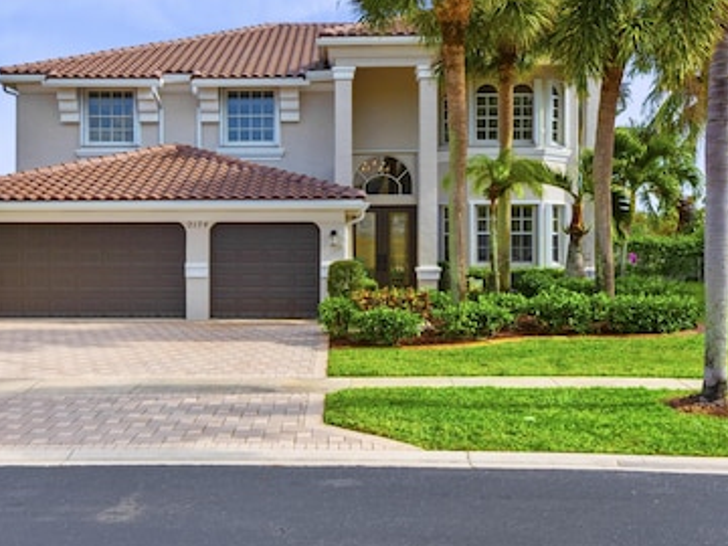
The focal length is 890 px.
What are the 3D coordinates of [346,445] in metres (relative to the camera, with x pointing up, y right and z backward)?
(-1.64, -0.17, -8.52)

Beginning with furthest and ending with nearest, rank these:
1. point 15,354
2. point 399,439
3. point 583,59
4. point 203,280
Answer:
point 203,280 → point 15,354 → point 583,59 → point 399,439

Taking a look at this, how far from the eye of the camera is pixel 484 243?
26.7 meters

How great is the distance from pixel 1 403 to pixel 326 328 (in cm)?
733

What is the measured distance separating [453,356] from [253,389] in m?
3.98

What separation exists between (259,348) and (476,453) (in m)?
7.73

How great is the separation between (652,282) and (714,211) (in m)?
11.5

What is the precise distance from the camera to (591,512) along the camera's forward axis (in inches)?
261

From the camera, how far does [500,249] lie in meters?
22.5

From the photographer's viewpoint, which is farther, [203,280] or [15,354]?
[203,280]

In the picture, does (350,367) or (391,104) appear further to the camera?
(391,104)

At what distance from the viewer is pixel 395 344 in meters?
15.6

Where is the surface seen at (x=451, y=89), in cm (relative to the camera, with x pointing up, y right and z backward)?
(363, 173, -1770)

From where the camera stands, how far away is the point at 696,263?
35.4m

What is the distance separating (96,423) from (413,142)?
18204 millimetres

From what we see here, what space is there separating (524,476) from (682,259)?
98.2 ft

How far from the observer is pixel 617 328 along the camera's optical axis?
56.5 feet

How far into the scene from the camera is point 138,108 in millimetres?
25106

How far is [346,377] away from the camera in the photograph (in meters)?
12.4

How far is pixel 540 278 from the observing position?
2339 cm

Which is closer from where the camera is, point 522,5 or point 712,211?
point 712,211

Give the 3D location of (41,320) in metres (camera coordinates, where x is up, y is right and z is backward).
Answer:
(-1.13, -7.64, -20.55)

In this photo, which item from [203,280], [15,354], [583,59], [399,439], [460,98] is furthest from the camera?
[203,280]
